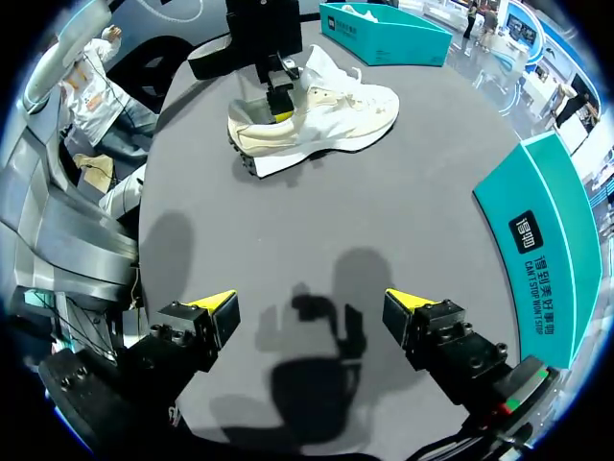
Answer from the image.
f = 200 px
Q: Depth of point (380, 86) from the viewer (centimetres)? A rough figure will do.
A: 28 cm
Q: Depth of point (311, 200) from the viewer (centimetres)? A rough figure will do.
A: 29 cm
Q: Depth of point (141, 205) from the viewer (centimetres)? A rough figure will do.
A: 32 cm
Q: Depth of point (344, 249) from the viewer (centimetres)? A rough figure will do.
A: 26 cm
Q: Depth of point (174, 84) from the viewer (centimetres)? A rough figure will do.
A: 51 cm
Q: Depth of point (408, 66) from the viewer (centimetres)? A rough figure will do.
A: 41 cm
